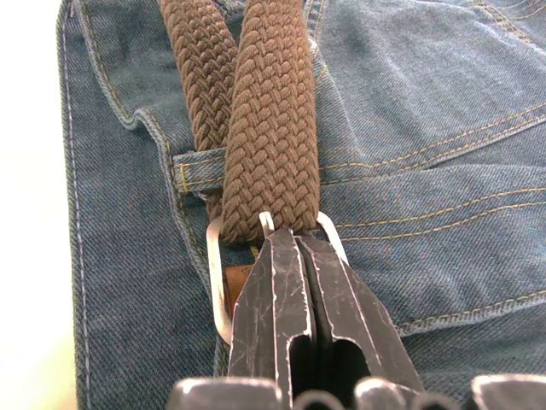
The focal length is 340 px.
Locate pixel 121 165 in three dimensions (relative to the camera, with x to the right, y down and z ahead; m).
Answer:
(-0.059, -0.015, 0.130)

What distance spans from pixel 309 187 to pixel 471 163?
0.095 m

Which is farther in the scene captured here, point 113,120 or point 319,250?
point 113,120

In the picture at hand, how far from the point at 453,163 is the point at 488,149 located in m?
0.024

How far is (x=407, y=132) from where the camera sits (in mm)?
156

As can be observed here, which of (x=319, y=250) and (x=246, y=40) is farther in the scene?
(x=246, y=40)

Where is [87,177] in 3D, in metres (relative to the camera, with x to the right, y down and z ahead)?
(-0.071, -0.010, 0.126)

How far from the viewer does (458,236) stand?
12.4cm

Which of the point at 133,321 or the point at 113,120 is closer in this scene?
the point at 133,321

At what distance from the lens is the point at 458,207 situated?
0.131m

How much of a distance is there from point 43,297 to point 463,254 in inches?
5.86

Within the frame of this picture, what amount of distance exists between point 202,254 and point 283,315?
5.5 cm

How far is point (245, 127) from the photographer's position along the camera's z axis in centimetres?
10.4

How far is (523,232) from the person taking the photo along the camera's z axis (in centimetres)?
12.6

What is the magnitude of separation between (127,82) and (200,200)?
0.224 ft

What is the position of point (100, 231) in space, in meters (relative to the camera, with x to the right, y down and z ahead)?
(-0.061, 0.010, 0.116)

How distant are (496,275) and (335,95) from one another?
0.316ft

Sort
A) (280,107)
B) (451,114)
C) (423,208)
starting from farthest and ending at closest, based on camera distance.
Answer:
(451,114) > (423,208) > (280,107)

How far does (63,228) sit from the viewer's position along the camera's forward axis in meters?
0.131

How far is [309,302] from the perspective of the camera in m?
0.065

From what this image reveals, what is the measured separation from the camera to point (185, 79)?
0.391ft

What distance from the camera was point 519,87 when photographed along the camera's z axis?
188 millimetres

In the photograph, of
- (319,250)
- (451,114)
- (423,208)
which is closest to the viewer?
(319,250)
